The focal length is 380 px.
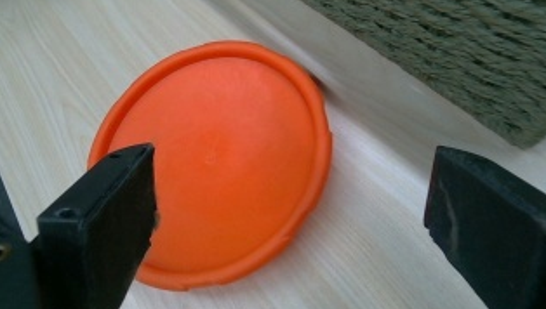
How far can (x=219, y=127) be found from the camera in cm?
23.1

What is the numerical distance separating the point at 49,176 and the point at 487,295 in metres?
0.275

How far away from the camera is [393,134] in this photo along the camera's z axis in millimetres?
207

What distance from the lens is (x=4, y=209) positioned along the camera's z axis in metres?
0.384

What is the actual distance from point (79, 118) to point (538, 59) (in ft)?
0.916

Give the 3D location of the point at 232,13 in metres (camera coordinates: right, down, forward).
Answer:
(-0.030, -0.105, 0.274)

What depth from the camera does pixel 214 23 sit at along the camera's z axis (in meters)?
0.275

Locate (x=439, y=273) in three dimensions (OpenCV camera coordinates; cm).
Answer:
(7.5, 5.4, 17.8)

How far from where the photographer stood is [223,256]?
197 mm

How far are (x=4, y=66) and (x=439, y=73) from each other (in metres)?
0.358

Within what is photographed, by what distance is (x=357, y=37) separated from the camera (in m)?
0.235

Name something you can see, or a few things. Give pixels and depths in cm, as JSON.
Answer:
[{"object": "disc", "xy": [219, 158], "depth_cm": 22.4}, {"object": "basket wall", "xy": [451, 7], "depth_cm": 15.6}]

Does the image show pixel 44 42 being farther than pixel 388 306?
Yes

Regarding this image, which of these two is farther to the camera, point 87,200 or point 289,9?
point 289,9

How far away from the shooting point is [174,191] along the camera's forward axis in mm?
224

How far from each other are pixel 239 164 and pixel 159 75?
0.085m

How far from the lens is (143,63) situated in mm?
280

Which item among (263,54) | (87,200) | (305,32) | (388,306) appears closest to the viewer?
(87,200)
